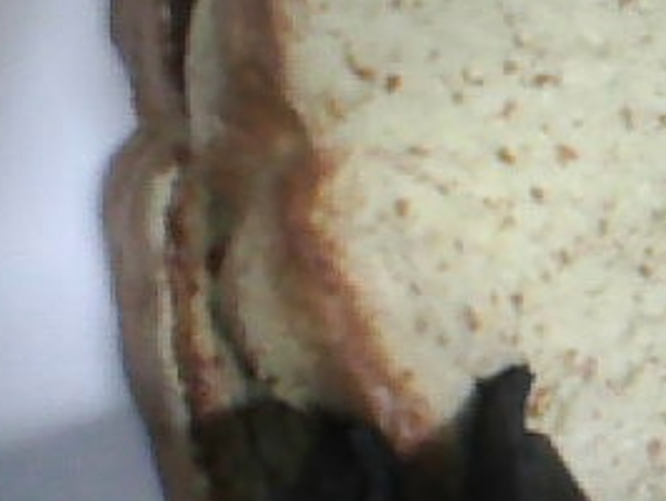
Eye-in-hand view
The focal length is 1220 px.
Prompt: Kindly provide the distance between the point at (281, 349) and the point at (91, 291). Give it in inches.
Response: 1.1 inches

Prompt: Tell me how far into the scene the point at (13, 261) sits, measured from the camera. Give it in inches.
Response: 5.4 inches

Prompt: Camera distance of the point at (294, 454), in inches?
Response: 4.8 inches

